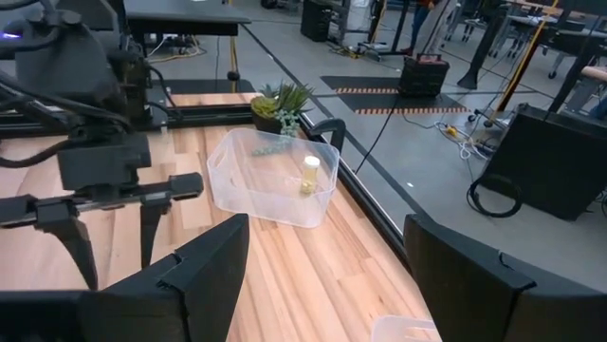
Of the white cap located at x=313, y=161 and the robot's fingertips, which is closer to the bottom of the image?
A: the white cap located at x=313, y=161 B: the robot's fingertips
B
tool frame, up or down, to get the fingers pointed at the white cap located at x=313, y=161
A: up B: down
B
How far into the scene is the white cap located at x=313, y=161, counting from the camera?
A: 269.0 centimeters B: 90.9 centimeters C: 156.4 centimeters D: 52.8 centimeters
D
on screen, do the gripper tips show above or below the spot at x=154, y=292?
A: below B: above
B
